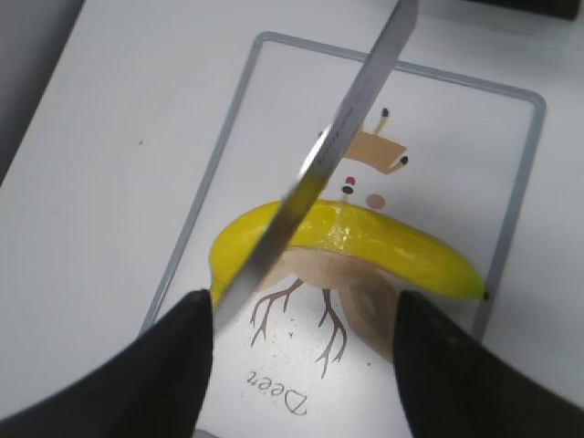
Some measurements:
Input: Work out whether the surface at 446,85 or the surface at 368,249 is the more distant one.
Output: the surface at 446,85
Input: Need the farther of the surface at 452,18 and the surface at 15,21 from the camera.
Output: the surface at 15,21
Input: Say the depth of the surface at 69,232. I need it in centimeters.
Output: 36.0 centimetres
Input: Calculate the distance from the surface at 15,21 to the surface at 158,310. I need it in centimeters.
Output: 28.4 centimetres
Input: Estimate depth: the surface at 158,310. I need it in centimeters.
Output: 33.6 centimetres
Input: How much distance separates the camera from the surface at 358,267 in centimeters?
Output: 30.7 centimetres
